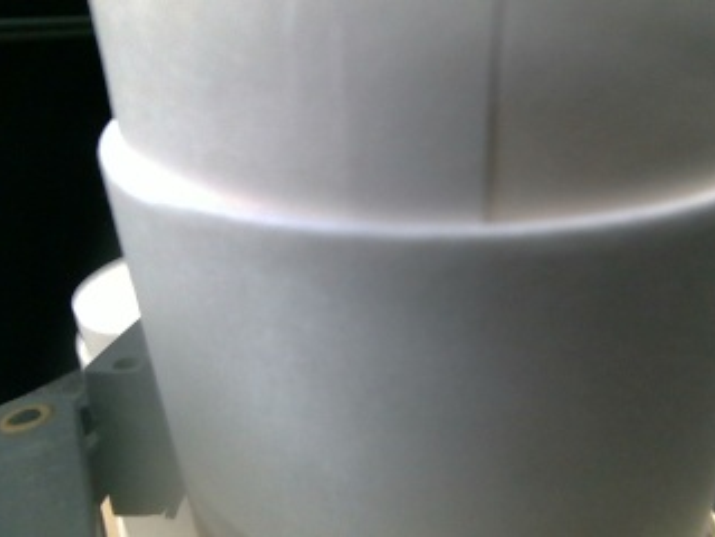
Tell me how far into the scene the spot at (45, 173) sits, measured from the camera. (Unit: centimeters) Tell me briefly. Estimated at 114.4cm.
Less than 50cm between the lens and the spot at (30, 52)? no
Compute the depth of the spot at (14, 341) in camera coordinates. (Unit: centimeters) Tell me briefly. Roughly 117.5cm from the viewpoint.
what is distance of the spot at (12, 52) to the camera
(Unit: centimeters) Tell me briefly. 104.4cm from the camera.
